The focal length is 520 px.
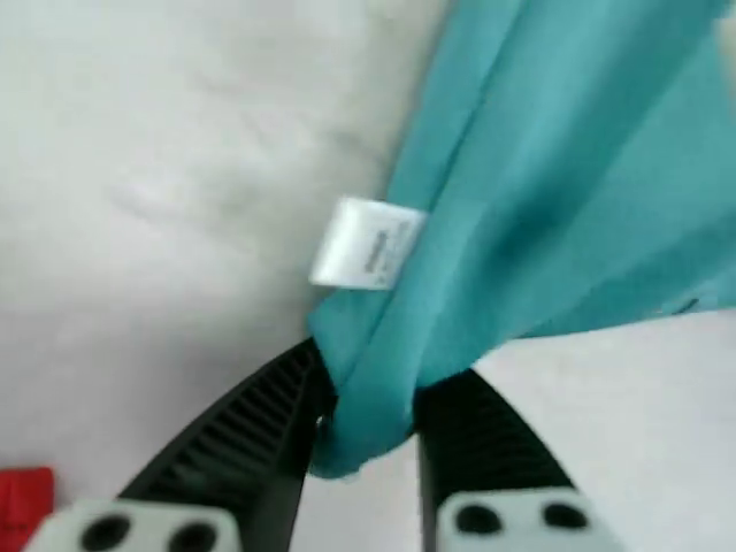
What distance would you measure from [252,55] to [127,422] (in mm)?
92

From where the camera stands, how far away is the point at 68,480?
135 millimetres

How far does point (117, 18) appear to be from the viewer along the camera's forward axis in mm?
87

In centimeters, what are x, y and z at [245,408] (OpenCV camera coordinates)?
(-2.3, 2.5, 9.9)

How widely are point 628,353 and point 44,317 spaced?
0.444 ft

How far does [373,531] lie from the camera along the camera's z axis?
15.3 cm

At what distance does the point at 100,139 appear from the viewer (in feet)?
0.315

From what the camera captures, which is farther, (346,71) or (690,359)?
(690,359)

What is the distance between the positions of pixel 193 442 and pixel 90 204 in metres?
0.050

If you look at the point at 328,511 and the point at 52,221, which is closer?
the point at 52,221

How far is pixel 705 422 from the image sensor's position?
0.464ft

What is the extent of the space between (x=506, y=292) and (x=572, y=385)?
0.036 meters

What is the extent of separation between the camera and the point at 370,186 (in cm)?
10.3

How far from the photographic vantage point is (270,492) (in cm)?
8.5

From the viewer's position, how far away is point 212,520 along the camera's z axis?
73 mm

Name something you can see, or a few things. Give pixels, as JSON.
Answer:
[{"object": "white tag", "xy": [368, 244]}, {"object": "bunched teal shirt", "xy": [542, 173]}]

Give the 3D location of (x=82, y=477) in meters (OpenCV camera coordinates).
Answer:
(-0.074, 0.052, 0.135)

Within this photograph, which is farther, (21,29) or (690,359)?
(690,359)
